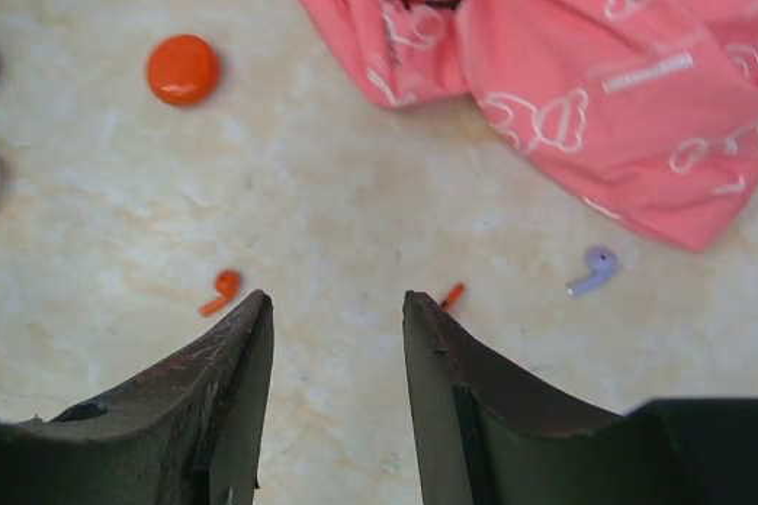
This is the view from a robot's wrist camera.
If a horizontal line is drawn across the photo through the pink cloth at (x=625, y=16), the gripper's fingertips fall below it.
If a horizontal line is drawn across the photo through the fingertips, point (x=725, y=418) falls below it.
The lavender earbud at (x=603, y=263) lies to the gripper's right.
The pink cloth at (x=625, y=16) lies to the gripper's right.
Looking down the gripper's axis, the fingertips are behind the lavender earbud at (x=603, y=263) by 10.9cm.
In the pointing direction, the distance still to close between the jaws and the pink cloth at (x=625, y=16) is 17.2cm.
